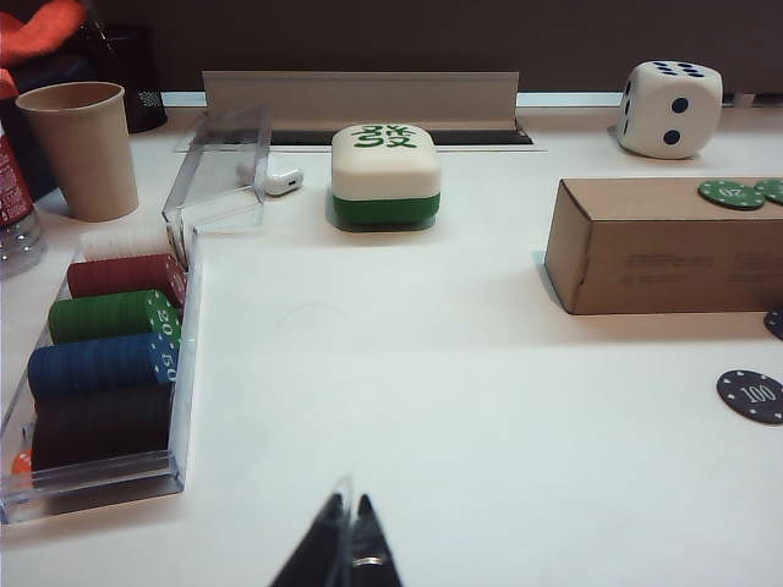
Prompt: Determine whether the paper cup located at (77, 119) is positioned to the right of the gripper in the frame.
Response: nope

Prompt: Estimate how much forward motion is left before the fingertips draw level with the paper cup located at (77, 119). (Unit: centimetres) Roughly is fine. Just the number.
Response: 35

